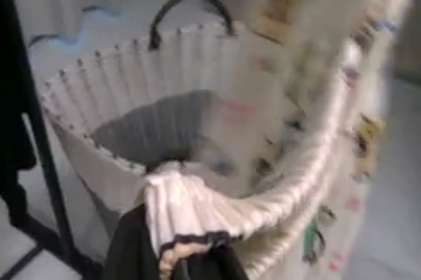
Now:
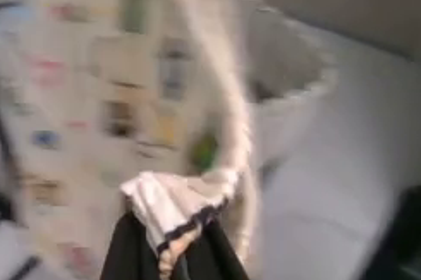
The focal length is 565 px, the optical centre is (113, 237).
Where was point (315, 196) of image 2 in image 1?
[356, 234]
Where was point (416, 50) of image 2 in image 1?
out of view
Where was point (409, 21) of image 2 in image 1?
out of view
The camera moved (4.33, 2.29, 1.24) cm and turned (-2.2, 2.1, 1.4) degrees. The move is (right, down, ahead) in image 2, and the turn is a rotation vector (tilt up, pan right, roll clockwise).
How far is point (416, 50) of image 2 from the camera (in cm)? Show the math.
Same point in image 1: out of view, so can't triangulate
Depth by eye ≈ 144.9 cm
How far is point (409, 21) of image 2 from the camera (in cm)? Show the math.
Same point in image 1: out of view, so can't triangulate
Depth by eye ≈ 141.8 cm
